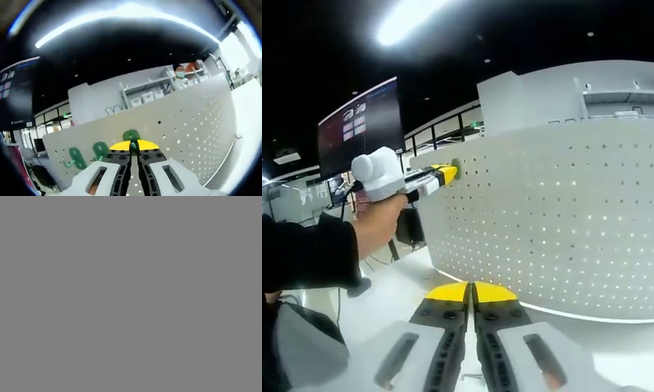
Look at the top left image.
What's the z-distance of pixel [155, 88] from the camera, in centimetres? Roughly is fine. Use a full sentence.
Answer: Pixel [155, 88] lies at roughly 292 centimetres from the camera.
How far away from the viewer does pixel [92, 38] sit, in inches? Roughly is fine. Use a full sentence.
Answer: Pixel [92, 38] appears at a camera distance of 53 inches.
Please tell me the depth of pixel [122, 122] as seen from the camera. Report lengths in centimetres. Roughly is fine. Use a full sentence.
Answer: Pixel [122, 122] sits 13 centimetres from the camera.
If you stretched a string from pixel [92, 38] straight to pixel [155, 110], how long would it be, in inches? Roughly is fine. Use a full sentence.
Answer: Between pixel [92, 38] and pixel [155, 110], the distance is 79 inches.
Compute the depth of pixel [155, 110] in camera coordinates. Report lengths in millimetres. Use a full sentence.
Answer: Looking through the camera, pixel [155, 110] is about 139 millimetres away.
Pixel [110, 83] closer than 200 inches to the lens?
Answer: Yep.
